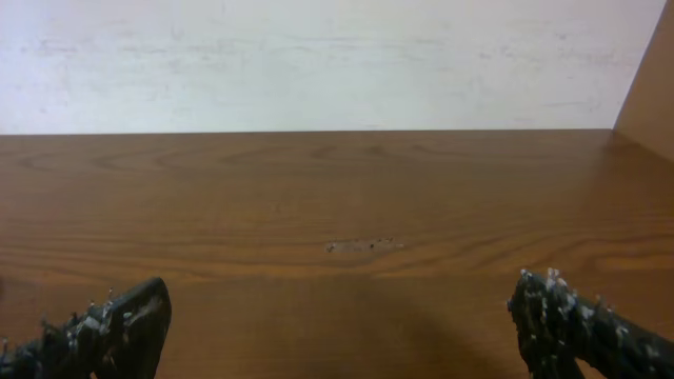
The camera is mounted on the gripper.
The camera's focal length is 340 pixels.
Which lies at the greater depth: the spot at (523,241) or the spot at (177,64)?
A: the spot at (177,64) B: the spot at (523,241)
A
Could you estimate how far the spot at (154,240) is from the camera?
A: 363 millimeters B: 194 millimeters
A
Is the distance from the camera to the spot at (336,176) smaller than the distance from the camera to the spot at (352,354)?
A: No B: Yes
A
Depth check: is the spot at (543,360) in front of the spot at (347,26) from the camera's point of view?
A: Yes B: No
A
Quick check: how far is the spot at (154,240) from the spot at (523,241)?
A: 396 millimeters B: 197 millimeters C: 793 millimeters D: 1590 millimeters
A
